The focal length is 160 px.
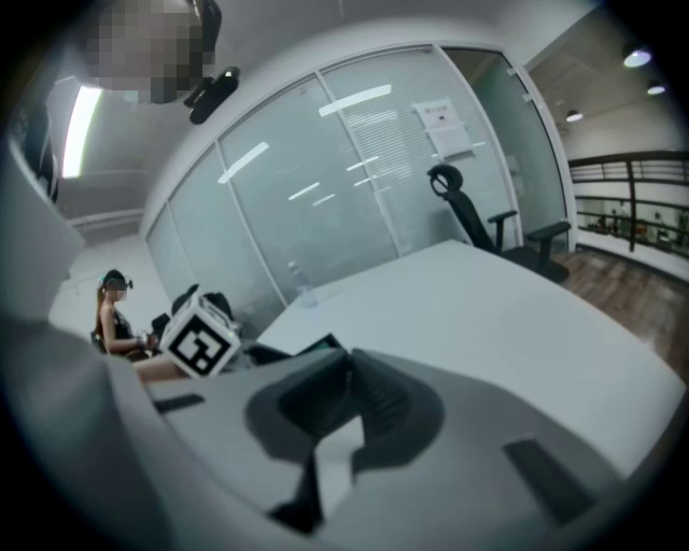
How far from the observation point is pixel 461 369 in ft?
0.684

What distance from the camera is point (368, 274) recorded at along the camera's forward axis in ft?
2.788

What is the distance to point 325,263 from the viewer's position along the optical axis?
1.253 metres

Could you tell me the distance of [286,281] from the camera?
1346 millimetres

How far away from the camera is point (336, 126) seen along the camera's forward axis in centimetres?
94.6

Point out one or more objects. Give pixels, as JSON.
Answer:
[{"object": "seated person", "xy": [113, 312]}]

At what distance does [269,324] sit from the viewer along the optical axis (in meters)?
1.523

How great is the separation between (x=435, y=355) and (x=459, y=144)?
54.25 inches

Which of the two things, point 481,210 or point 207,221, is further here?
point 207,221

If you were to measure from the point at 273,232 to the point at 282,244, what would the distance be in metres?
0.123

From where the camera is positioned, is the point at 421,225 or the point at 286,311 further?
the point at 421,225

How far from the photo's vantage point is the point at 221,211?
123.9 cm

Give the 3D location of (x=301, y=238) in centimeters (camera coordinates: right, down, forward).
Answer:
(-37.0, -24.5, 122.0)

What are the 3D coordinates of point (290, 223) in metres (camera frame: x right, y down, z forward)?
(-0.464, -0.363, 1.197)

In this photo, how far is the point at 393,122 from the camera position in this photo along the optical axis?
2.918 ft

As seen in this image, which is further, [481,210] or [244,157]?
[244,157]

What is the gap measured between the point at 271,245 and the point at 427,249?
1.170 metres

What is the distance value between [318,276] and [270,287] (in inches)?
19.26
